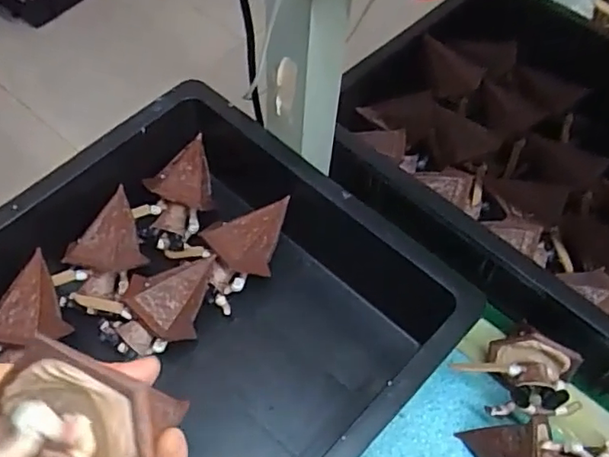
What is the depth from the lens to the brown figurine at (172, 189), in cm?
51.1
